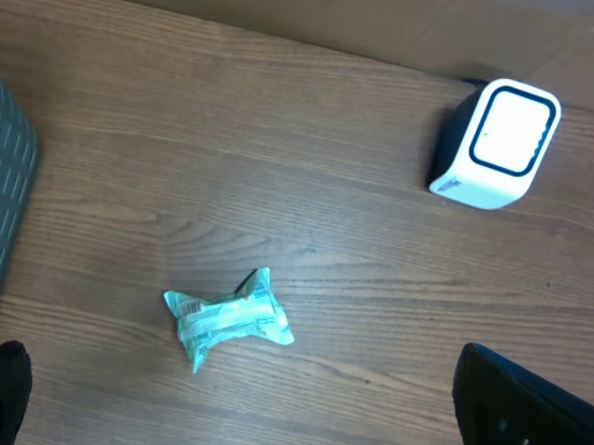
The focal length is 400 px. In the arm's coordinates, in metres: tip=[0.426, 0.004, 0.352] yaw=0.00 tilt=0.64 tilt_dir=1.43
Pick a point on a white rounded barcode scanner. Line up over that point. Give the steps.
White rounded barcode scanner: pixel (495, 140)
Where the gripper would land: (203, 311)
Error right in the image ≈ 0.306 m
Error up in the image ≈ 0.180 m
Image right, in the arm's axes = (cos(yaw), sin(yaw)) = (cos(0.00), sin(0.00)) = (1.000, 0.000)
Image up, in the arm's axes = (-sin(yaw), cos(yaw)) = (0.000, 1.000)
Move = error right × image right + error up × image up = 0.306 × (1.000, 0.000) + 0.180 × (0.000, 1.000) = (0.306, 0.180) m
New position = tip + move = (0.426, 0.004) + (0.306, 0.180) = (0.732, 0.184) m
Length of the move = √(0.306² + 0.180²) = 0.355 m
Lined up before the move (within 0.02 m)? 0.355 ≥ 0.02, so no
